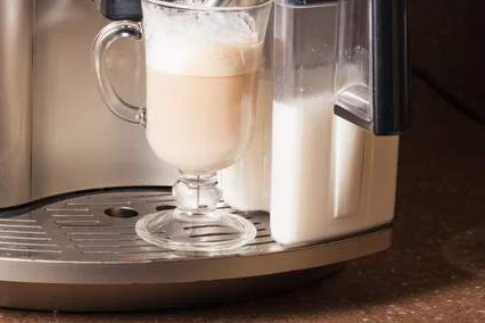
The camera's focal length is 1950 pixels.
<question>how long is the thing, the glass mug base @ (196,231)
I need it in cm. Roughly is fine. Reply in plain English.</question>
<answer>The maximum extent of the glass mug base @ (196,231) is roughly 7 cm.</answer>
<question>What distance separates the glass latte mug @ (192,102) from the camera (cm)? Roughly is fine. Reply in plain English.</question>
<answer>Along the camera's viewing axis, the glass latte mug @ (192,102) is 107 cm out.</answer>
